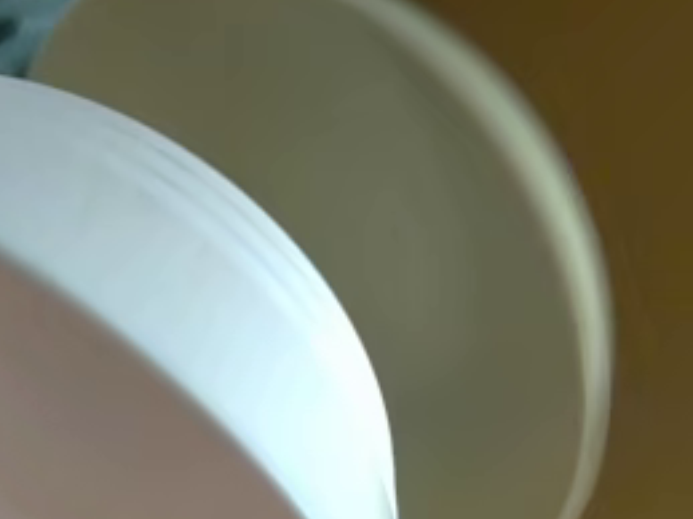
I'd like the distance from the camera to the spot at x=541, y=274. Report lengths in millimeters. ~198 mm
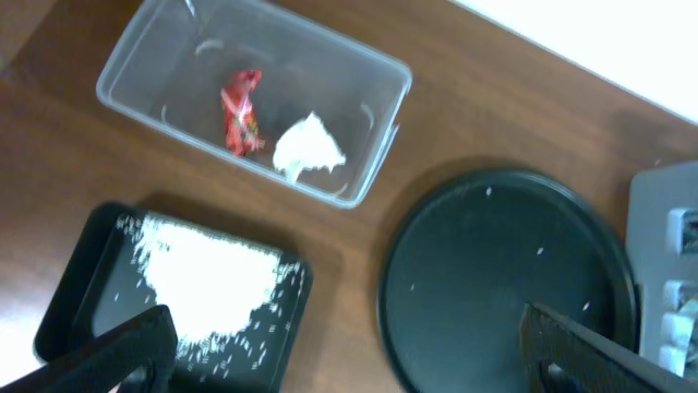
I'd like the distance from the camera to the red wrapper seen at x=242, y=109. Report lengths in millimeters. ~444 mm
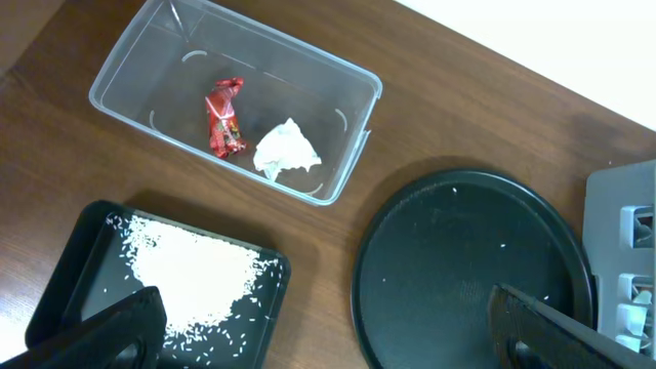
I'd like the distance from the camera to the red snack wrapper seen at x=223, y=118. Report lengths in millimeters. ~450 mm
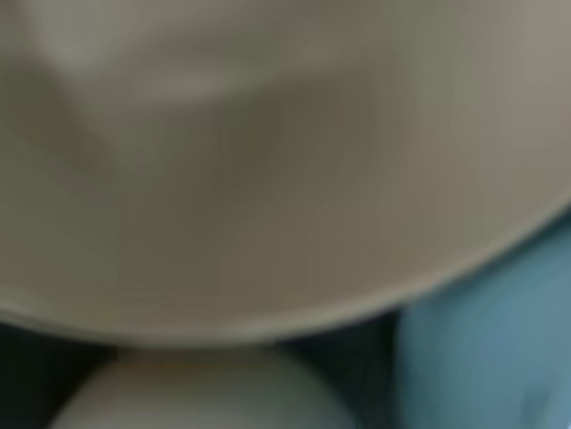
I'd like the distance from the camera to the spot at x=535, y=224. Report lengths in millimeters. ~135 mm
